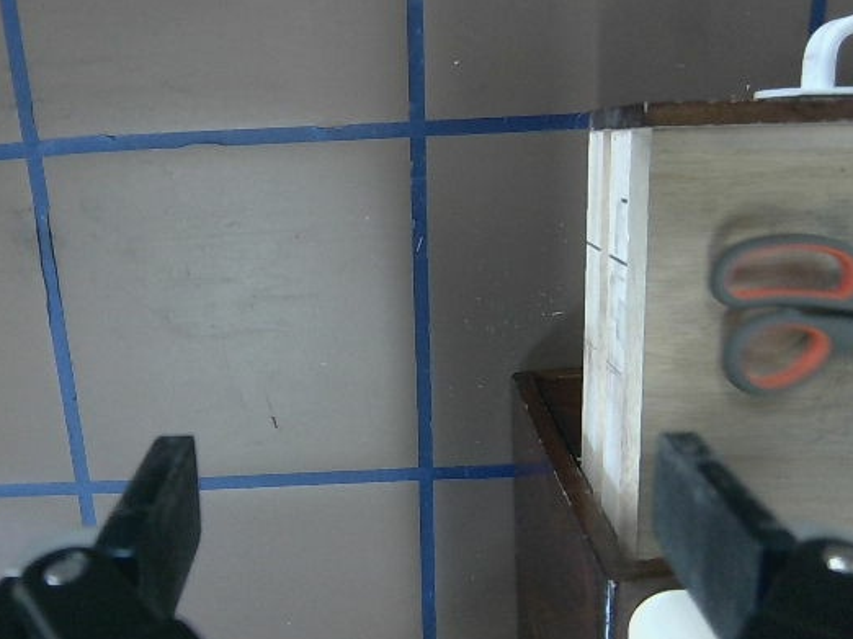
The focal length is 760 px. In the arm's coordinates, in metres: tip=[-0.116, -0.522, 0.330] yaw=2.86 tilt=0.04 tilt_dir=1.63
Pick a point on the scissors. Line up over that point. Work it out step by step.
Scissors: pixel (821, 290)
Going straight down, the gripper lands at: (393, 191)
Offset right in the image ~ 0.203 m
Offset up in the image ~ -0.033 m
Image right, in the arm's axes = (cos(yaw), sin(yaw)) = (cos(2.86), sin(2.86)) = (-0.961, 0.278)
Image up, in the arm's axes = (-sin(yaw), cos(yaw)) = (-0.278, -0.961)
Move = offset right * image right + offset up * image up = 0.203 * (-0.961, 0.278) + (-0.033) * (-0.278, -0.961) = (-0.186, 0.088) m
New position = tip + move = (-0.116, -0.522) + (-0.186, 0.088) = (-0.302, -0.434) m
Distance to move = sqrt((-0.186)**2 + 0.088**2) = 0.206 m
Lined up to begin with (within 0.02 m)? 0.206 >= 0.02, so no
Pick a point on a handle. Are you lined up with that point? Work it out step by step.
Handle: pixel (824, 44)
Going straight down, the gripper lands at: (393, 191)
Offset right in the image ~ 0.178 m
Offset up in the image ~ 0.081 m
Image right, in the arm's axes = (cos(yaw), sin(yaw)) = (cos(2.86), sin(2.86)) = (-0.961, 0.278)
Image up, in the arm's axes = (-sin(yaw), cos(yaw)) = (-0.278, -0.961)
Move = offset right * image right + offset up * image up = 0.178 * (-0.961, 0.278) + 0.081 * (-0.278, -0.961) = (-0.194, -0.028) m
New position = tip + move = (-0.116, -0.522) + (-0.194, -0.028) = (-0.310, -0.550) m
Distance to move = sqrt((-0.194)**2 + (-0.028)**2) = 0.196 m
Lined up (within 0.02 m)? 0.196 >= 0.02, so no
